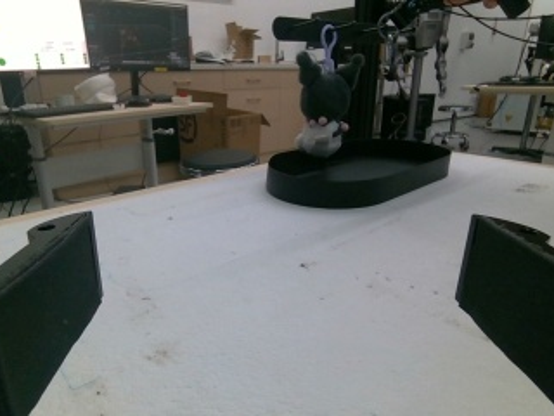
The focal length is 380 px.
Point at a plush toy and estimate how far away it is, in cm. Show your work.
Position in the image: (328, 85)
Endpoints: (326, 157), (329, 72)
Apparent size = √((329 - 326)² + (157 - 72)²) = 85 px
True size ≈ 11.2 cm
Distance = focal length × true size / apparent size = 380 × 11.2 / 85 = 50.1 cm
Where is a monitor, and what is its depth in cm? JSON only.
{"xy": [137, 30], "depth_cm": 181.1}
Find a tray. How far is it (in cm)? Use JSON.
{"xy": [400, 174], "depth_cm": 42.1}
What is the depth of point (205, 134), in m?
2.490
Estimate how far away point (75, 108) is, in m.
1.499
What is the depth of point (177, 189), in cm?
47.2
